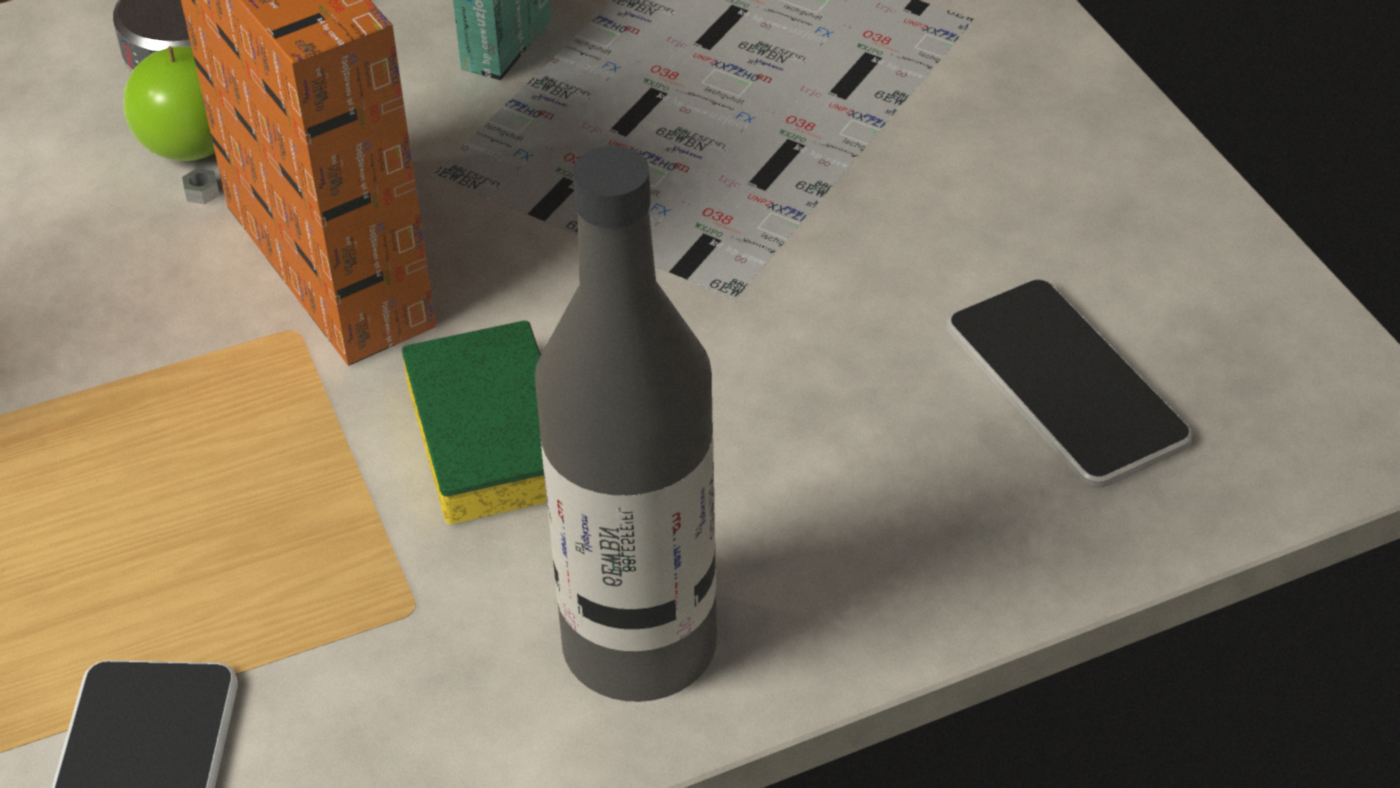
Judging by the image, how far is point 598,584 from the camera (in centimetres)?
102.5

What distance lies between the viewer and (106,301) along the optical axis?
1.282 metres

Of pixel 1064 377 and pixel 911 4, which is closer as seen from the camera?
pixel 1064 377

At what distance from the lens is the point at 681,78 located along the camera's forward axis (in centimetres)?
141.0

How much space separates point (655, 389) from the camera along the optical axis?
94.6 cm

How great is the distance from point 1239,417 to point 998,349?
13.2cm

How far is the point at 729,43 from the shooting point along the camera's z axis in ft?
4.702

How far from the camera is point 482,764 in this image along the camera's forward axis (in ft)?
3.486

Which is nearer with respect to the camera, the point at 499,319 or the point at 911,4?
the point at 499,319

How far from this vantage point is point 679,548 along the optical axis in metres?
1.014

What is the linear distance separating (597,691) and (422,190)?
383 mm

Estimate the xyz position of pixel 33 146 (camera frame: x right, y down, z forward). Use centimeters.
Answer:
(-40.3, -15.0, 137.6)

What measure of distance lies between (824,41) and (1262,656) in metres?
1.048

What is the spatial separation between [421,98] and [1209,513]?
551 millimetres

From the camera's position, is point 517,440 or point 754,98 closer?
point 517,440

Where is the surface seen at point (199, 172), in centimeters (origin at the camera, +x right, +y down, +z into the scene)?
(-29.5, -13.1, 134.1)

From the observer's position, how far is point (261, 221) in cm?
127.6
